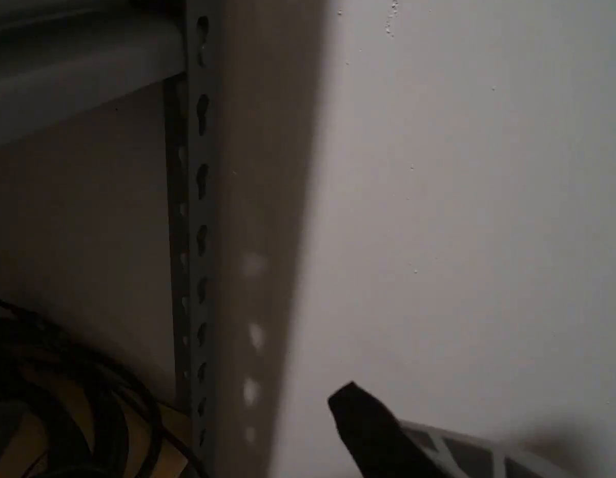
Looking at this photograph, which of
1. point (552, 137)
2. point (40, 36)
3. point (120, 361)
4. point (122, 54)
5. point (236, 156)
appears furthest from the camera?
point (120, 361)

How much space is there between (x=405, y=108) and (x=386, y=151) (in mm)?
24

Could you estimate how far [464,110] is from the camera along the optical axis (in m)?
0.257

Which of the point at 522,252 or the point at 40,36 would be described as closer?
the point at 40,36

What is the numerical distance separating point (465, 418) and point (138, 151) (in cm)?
28.0

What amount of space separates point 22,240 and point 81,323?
0.096 metres

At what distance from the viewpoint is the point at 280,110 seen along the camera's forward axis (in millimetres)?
285

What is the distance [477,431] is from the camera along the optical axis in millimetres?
337

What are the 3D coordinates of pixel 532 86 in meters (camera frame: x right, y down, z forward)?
(0.102, -0.069, 0.242)

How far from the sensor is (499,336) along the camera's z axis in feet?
0.996

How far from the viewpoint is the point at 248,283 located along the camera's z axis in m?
0.348

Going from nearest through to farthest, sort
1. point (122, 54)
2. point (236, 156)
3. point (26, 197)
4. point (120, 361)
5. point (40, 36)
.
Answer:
point (40, 36)
point (122, 54)
point (236, 156)
point (26, 197)
point (120, 361)

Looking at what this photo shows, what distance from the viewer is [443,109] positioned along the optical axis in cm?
25.9

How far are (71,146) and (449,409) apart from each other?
0.320m

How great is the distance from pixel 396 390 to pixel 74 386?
0.271m

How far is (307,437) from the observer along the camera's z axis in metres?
0.400

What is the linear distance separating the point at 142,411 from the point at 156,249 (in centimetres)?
14.4

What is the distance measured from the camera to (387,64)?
258 mm

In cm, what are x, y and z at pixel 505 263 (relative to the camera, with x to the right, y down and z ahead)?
(10.5, 1.2, 28.4)

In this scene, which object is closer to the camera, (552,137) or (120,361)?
(552,137)

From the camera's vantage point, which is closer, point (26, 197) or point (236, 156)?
point (236, 156)

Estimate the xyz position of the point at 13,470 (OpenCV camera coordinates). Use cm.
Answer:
(-21.5, 17.4, 31.8)

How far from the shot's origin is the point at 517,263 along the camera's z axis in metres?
0.282
